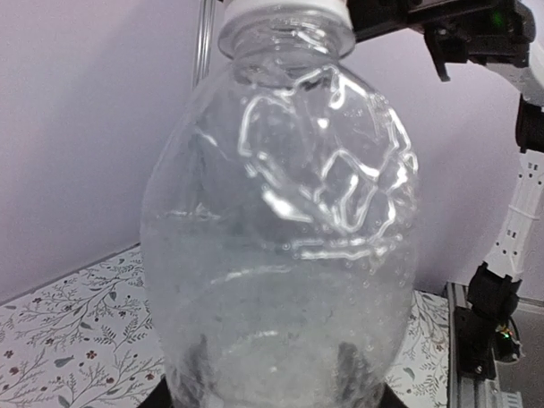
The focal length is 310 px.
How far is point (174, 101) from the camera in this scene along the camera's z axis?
0.75m

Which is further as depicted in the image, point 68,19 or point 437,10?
point 68,19

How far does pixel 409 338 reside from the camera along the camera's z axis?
0.45 meters

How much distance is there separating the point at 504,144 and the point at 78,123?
0.89m

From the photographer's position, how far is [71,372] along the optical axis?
312 mm

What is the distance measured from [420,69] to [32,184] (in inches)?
32.03

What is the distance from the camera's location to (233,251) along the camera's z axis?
6.0cm

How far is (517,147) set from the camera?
0.50 metres

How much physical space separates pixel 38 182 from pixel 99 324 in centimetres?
29.3

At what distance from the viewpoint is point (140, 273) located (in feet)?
1.92

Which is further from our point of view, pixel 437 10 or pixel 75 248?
pixel 75 248

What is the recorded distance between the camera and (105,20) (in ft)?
1.64

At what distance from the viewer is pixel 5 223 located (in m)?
0.41

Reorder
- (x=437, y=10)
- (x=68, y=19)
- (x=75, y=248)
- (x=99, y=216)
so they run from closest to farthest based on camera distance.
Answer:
1. (x=437, y=10)
2. (x=68, y=19)
3. (x=75, y=248)
4. (x=99, y=216)

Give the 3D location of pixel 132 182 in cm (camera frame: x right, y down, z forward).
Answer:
(-33.9, -5.3, 69.0)

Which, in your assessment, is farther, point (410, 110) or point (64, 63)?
point (410, 110)

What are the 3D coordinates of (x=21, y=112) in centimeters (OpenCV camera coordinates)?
(-45.0, -16.5, 40.4)

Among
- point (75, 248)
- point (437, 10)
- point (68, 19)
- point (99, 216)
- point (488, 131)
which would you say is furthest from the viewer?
point (99, 216)

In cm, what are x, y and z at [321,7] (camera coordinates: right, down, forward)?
(1.2, -4.8, 6.3)

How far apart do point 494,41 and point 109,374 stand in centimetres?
55.9

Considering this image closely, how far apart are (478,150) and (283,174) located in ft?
2.17

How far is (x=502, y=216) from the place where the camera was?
553 millimetres

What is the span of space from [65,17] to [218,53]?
45.0 cm
